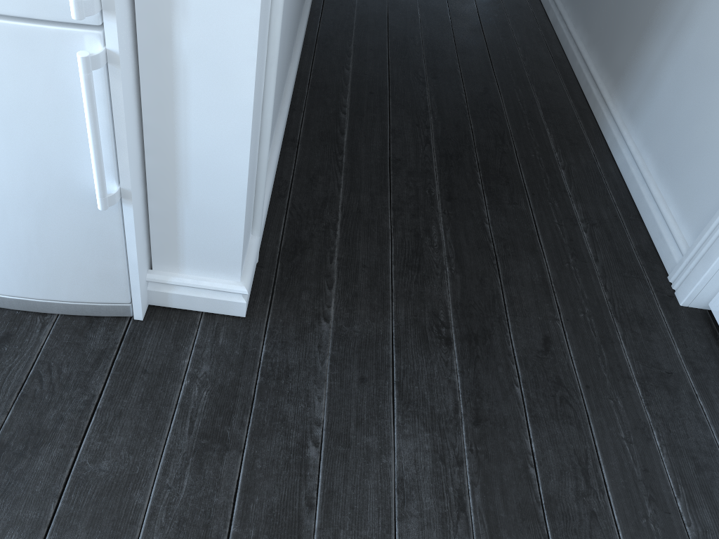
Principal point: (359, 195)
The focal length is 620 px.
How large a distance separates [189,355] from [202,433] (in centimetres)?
21

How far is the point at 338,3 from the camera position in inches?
128

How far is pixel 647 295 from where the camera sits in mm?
1990

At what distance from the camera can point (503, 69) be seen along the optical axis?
2999mm

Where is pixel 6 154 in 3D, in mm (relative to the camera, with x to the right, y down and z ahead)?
(-697, -81, 1222)

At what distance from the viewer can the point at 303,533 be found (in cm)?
128

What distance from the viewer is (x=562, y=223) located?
2188 mm

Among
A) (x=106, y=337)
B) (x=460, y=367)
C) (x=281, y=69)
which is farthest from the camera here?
(x=281, y=69)

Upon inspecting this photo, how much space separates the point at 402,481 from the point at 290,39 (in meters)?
1.47

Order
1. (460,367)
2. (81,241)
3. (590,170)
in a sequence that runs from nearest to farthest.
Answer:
(81,241)
(460,367)
(590,170)

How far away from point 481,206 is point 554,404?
763mm

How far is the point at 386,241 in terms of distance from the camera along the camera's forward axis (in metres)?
1.97

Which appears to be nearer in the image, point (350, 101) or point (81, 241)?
point (81, 241)

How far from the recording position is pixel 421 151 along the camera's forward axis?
7.78ft

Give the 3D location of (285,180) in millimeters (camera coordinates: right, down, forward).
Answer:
(-252, -54, 2105)

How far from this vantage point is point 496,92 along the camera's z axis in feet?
9.24

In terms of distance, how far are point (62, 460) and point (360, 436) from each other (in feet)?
2.12

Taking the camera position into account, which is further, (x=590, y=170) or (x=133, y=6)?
(x=590, y=170)

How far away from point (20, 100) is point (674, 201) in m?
2.00

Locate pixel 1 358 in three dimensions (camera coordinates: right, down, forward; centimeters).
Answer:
(-84, 38, 145)

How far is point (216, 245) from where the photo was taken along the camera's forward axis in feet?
4.95

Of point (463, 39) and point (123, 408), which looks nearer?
point (123, 408)

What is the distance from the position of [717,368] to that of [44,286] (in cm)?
186
